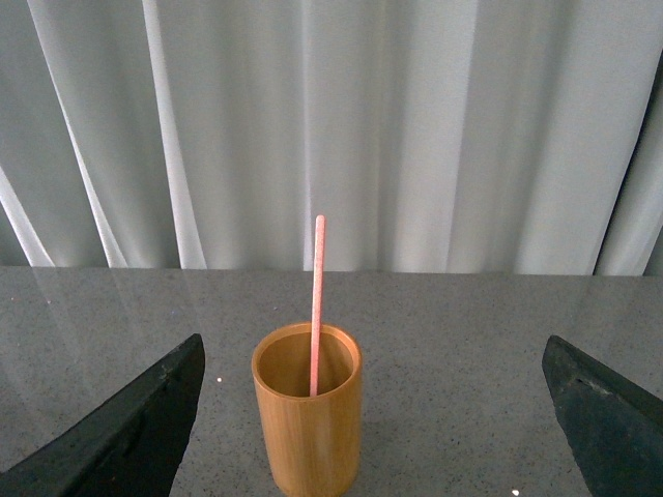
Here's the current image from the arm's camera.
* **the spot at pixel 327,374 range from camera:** 0.356 meters
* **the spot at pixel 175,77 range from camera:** 0.506 meters
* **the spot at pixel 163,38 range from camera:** 0.479 meters
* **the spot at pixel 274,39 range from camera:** 0.516 meters
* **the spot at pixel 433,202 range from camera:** 0.598 meters
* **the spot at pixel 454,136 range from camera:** 0.541 meters
